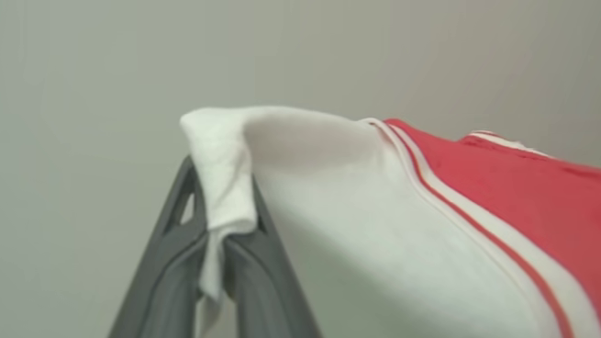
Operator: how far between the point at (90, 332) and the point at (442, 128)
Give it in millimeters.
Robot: Somewhere around 289 mm.
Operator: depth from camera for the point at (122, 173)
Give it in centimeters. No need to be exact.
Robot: It's about 29 cm away.
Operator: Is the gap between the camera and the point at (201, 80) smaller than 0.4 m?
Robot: yes
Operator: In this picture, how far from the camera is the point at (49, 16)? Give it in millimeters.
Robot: Maybe 258 mm.
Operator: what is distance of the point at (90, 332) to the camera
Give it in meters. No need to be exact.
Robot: 0.31 m.
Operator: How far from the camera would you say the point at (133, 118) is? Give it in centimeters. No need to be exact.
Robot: Somewhere near 29 cm.
